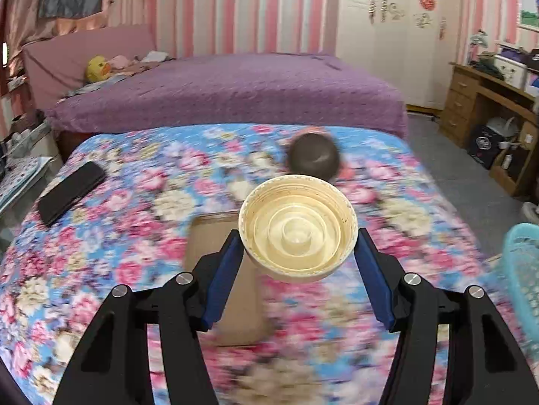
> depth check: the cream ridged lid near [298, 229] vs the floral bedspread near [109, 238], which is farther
the floral bedspread
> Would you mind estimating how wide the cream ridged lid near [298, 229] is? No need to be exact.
0.06 meters
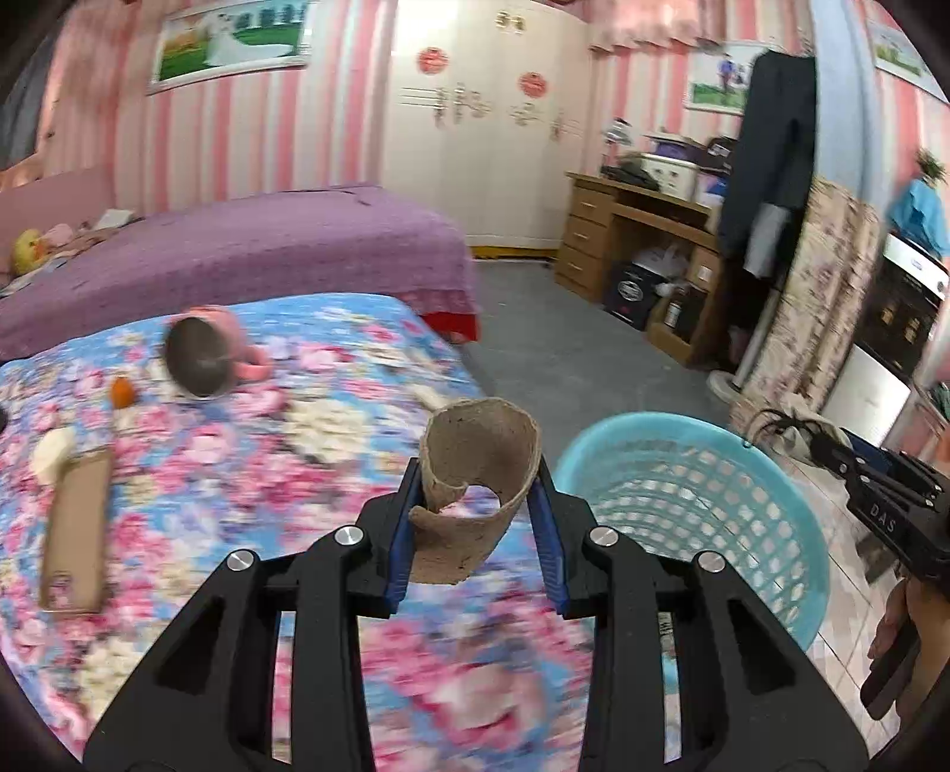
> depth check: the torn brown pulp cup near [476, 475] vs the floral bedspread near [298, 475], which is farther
the floral bedspread
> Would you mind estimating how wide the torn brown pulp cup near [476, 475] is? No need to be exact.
0.03 meters
